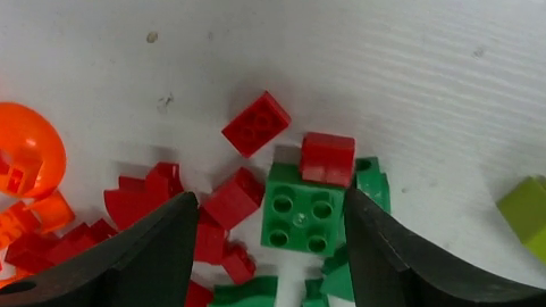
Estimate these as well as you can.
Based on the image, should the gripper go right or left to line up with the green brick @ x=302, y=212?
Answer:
right
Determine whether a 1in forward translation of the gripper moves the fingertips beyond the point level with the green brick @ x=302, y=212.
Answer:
Yes.
